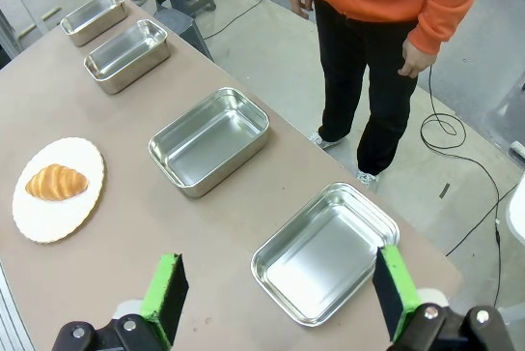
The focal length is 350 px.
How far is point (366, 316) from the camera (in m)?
0.428
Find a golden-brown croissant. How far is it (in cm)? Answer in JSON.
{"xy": [56, 182], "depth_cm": 55.1}
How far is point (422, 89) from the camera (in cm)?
170.5
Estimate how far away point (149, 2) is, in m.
2.469
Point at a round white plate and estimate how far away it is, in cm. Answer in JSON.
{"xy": [43, 220], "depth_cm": 54.9}
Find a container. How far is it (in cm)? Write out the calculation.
Position in the image: (317, 259)
Edge pixels: (276, 301), (373, 204)
Apparent span = √((373 - 276)² + (301 - 204)²) = 137 px
Real span ≈ 18.4 cm
Distance from the camera = focal length · real span / apparent span = 350 · 18.4 / 137 = 47.0 cm
